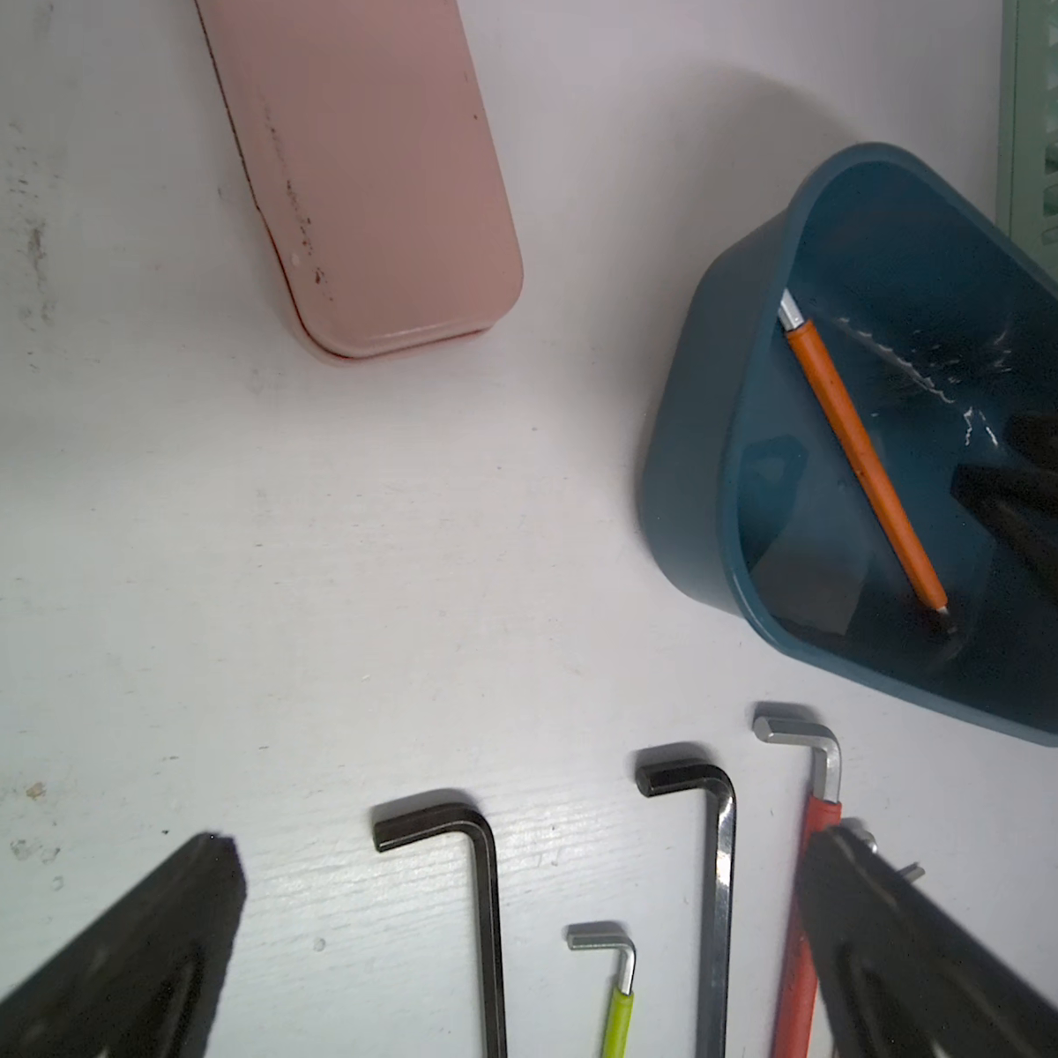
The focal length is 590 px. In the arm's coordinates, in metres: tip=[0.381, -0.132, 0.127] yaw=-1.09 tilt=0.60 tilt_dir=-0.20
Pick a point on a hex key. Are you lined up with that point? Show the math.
Hex key: pixel (449, 817)
Where the gripper would land if lowered vertically: (387, 673)
Error right in the image ≈ 0.020 m
Error up in the image ≈ -0.049 m
Image right, in the arm's axes = (cos(yaw), sin(yaw)) = (cos(-1.09), sin(-1.09)) = (0.462, -0.887)
Image up, in the arm's axes = (-sin(yaw), cos(yaw)) = (0.887, 0.462)
Move = error right × image right + error up × image up = 0.020 × (0.462, -0.887) + (-0.049) × (0.887, 0.462) = (-0.034, -0.040) m
Goal = tip + move = (0.381, -0.132) + (-0.034, -0.040) = (0.347, -0.172) m
Distance to move = √((-0.034)² + (-0.040)²) = 0.052 m
Lined up (within 0.02 m)? 0.052 ≥ 0.02, so no
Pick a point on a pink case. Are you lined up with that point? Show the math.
Pink case: pixel (349, 78)
Where the gripper would land if lowered vertically: (387, 673)
Error right in the image ≈ -0.016 m
Error up in the image ≈ 0.165 m
Image right, in the arm's axes = (cos(yaw), sin(yaw)) = (cos(-1.09), sin(-1.09)) = (0.462, -0.887)
Image up, in the arm's axes = (-sin(yaw), cos(yaw)) = (0.887, 0.462)
Move = error right × image right + error up × image up = -0.016 × (0.462, -0.887) + 0.165 × (0.887, 0.462) = (0.139, 0.090) m
Goal = tip + move = (0.381, -0.132) + (0.139, 0.090) = (0.520, -0.042) m
Distance to move = √(0.139² + 0.090²) = 0.166 m
Lined up (within 0.02 m)? 0.166 ≥ 0.02, so no
